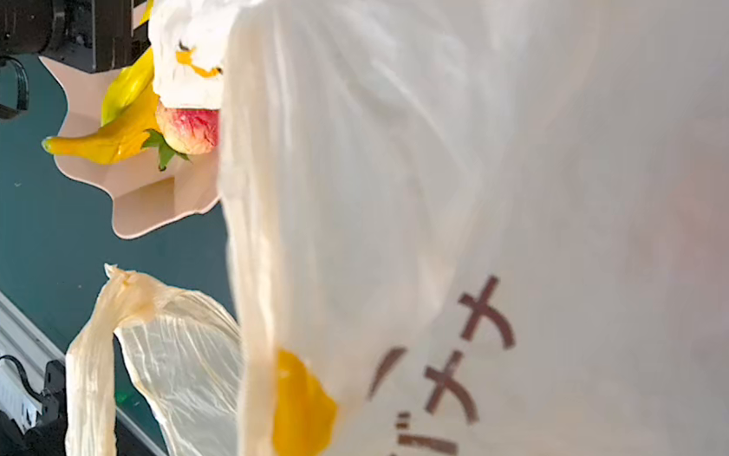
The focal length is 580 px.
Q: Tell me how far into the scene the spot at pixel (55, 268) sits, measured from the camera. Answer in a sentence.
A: The camera sees the spot at pixel (55, 268) at a depth of 554 mm.
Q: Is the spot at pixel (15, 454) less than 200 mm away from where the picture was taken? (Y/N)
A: N
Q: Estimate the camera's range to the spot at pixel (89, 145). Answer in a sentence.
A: In camera coordinates, the spot at pixel (89, 145) has a depth of 391 mm.
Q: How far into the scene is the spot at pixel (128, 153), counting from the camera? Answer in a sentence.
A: Measured from the camera, the spot at pixel (128, 153) is 384 mm away.
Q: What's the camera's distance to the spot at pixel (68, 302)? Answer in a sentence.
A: The spot at pixel (68, 302) lies at roughly 546 mm from the camera.
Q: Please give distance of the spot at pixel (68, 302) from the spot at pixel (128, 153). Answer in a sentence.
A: The straight-line distance between the spot at pixel (68, 302) and the spot at pixel (128, 153) is 246 mm.
